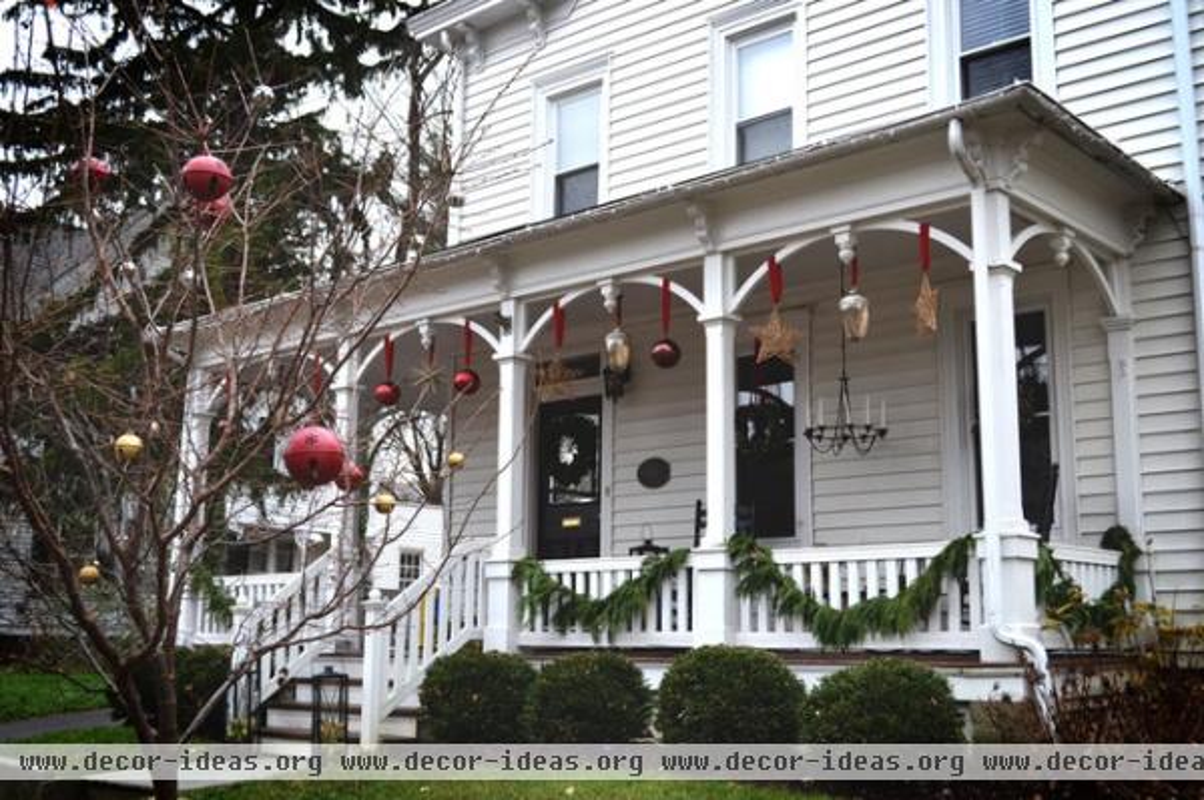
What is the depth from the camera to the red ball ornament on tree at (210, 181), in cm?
518.4
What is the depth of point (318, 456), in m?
5.223
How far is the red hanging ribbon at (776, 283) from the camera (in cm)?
971.9
